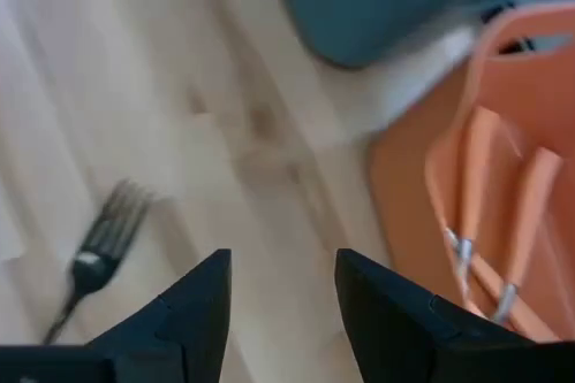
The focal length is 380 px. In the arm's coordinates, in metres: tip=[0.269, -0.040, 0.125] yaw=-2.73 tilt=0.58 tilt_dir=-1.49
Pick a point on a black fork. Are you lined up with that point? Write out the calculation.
Black fork: at (98, 259)
Where the gripper would land: (231, 273)
Offset right in the picture ≈ -0.079 m
Offset up in the picture ≈ 0.008 m
Picture right, in the arm's axes = (cos(yaw), sin(yaw)) = (cos(-2.73), sin(-2.73)) = (-0.916, -0.400)
Picture up, in the arm's axes = (-sin(yaw), cos(yaw)) = (0.400, -0.916)
Move = offset right × picture right + offset up × picture up = -0.079 × (-0.916, -0.400) + 0.008 × (0.400, -0.916) = (0.076, 0.024) m
Target = tip + move = (0.269, -0.040) + (0.076, 0.024) = (0.345, -0.016) m
Length of the move = √(0.076² + 0.024²) = 0.080 m
Lined up (within 0.02 m)? 0.080 ≥ 0.02, so no
